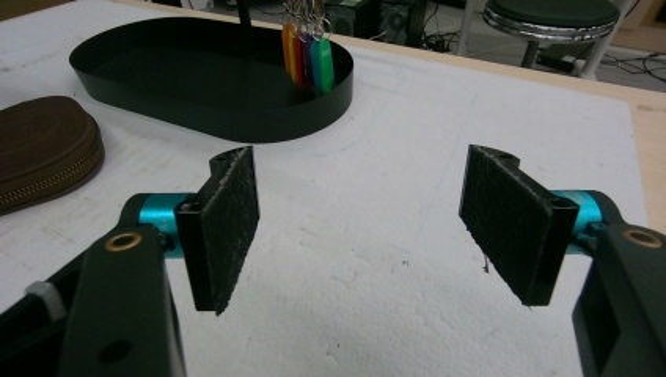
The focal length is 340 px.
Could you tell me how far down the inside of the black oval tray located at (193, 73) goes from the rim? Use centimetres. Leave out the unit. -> 2.7
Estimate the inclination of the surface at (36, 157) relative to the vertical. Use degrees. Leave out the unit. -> 88
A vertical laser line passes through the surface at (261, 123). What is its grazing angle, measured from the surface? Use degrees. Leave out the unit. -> 1
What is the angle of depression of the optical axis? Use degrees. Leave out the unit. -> 44
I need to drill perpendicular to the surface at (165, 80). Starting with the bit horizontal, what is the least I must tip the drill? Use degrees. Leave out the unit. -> 89
